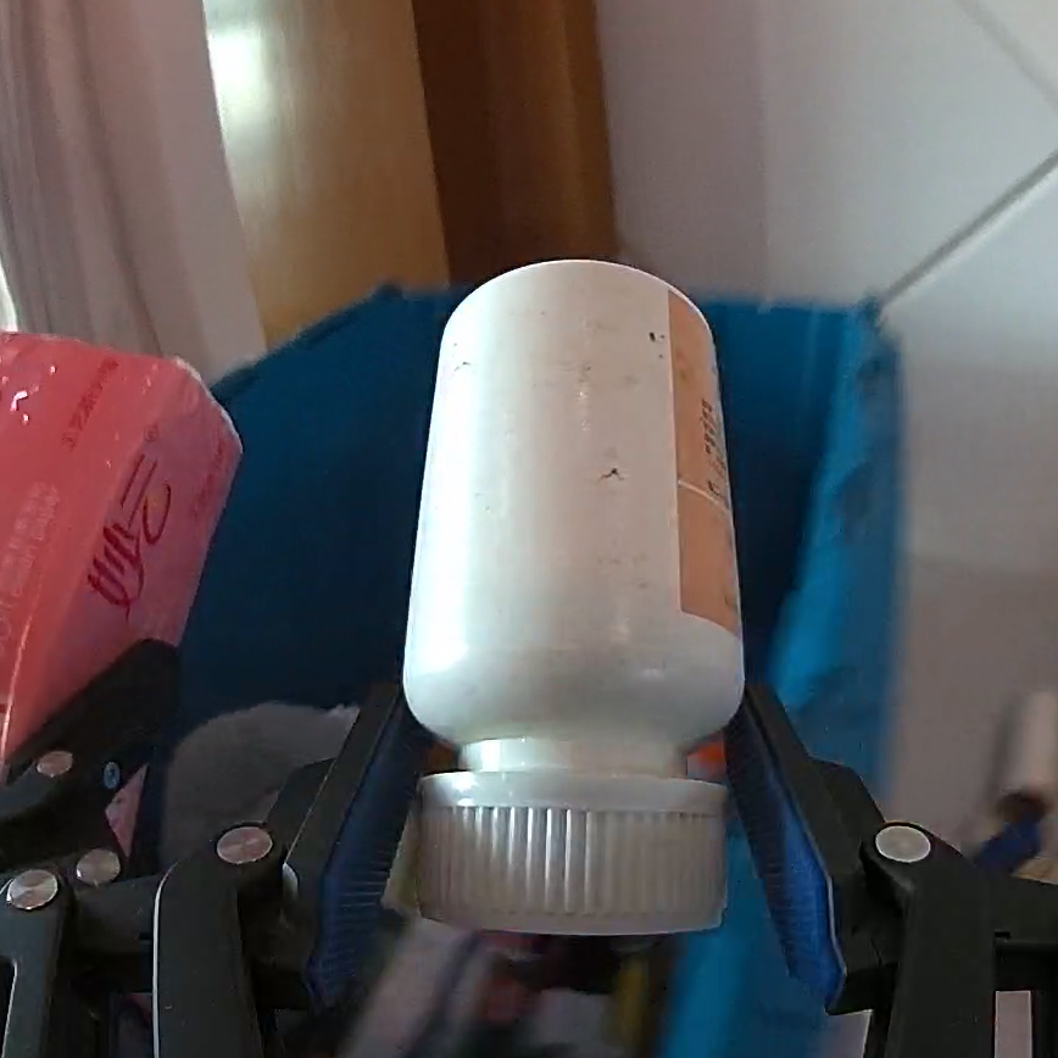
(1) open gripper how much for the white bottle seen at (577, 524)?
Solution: The white bottle seen at (577, 524): about 47 mm.
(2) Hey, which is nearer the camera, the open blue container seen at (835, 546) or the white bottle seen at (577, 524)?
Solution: The white bottle is in front.
